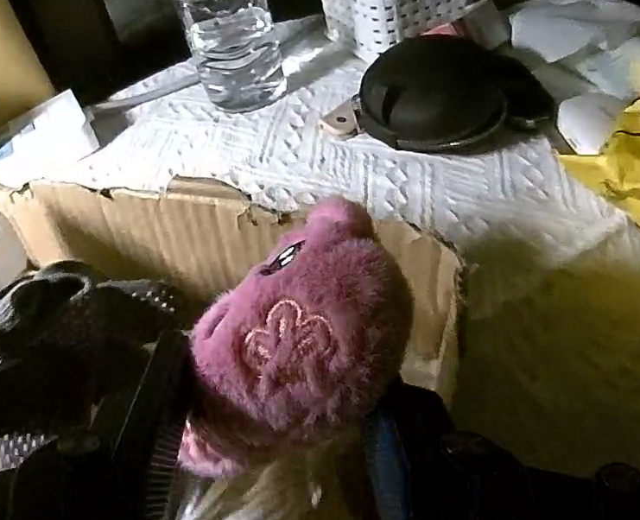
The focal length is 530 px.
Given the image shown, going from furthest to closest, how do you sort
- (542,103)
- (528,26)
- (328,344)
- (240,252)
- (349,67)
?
(349,67), (528,26), (542,103), (240,252), (328,344)

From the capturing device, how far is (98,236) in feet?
0.760

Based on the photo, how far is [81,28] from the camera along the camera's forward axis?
1.295ft

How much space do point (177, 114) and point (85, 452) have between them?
1.118 feet

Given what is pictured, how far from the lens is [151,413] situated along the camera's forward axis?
0.092 metres

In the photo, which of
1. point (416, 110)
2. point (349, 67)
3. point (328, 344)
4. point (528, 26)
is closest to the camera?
point (328, 344)

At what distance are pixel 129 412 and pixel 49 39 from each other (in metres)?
0.403

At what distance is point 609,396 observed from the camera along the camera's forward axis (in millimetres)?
191

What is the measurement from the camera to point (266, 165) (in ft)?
1.051

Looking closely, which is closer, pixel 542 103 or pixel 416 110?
pixel 416 110

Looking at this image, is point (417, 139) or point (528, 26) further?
point (528, 26)

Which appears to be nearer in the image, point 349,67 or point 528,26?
point 528,26

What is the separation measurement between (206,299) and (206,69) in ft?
0.612

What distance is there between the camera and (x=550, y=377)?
203 millimetres

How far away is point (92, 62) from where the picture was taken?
1.377ft

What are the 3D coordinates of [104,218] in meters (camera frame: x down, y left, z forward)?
(-0.017, 0.095, 0.221)

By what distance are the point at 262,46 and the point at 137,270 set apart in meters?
0.187

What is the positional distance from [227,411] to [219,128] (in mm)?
285

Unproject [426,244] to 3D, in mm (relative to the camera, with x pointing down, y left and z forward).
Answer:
(-5, -35, 172)

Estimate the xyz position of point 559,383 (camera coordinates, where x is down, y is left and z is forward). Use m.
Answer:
(0.053, -0.099, 0.200)

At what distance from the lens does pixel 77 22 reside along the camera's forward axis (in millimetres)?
389

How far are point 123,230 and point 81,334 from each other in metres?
0.091

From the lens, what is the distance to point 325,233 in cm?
11.0
